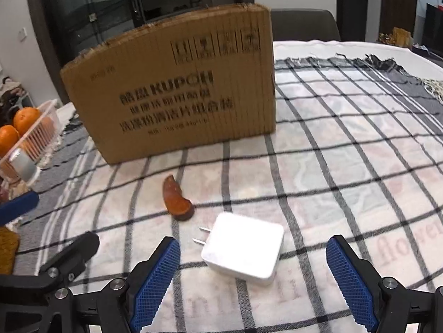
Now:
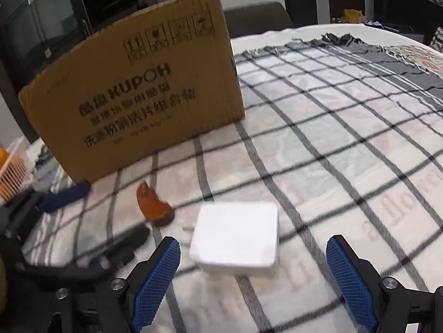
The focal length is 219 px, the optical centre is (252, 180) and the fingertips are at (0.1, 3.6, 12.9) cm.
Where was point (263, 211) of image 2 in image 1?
[270, 228]
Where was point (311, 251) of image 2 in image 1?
[304, 273]
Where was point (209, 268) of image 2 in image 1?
[214, 267]
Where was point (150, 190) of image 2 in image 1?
[175, 185]
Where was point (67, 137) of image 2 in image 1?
[104, 120]
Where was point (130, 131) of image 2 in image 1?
[166, 125]
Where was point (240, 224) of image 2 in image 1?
[249, 237]
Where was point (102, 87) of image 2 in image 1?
[145, 81]
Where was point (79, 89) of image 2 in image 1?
[122, 79]
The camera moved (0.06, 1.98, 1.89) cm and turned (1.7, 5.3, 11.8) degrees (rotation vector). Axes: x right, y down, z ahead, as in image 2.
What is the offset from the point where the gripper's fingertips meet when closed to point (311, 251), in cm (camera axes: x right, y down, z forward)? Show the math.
Same point in image 1: (304, 273)
Lens distortion: too large to triangulate
Estimated depth ≈ 13.7 cm
Right of the camera ≈ 4.0 cm
Down from the camera ≈ 4.8 cm
Offset = (right, down, depth) − fingertips = (4.0, 4.8, 13.7) − (0.1, 3.6, 12.9) = (3.9, 1.2, 0.8) cm
Would the fingertips close on that exact spot? maybe
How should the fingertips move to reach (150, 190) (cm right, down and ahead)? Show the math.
Same point in image 1: (175, 185)
Lens distortion: small
Without the rotation = (175, 185) rotated by (-1.7, -5.3, -11.8) degrees = (155, 210)
Shift in y = 210 − 190 = 20 px
Pixels from centre = 210 − 180 = 30 px
Depth = (focal length × move down − pixels from centre × move ahead) ÷ shift = (219 × 1.98 − 30 × 1.89) ÷ 20 = (433.62 − 56.7) ÷ 20 = 376.92 ÷ 20 = 18.8 cm
Right of the camera ≈ -9.5 cm
Down from the camera ≈ 1.0 cm
Offset = (right, down, depth) − fingertips = (-9.5, 1.0, 18.8) − (0.1, 3.6, 12.9) = (-9.6, -2.6, 5.9) cm
Would the fingertips close on that exact spot? no
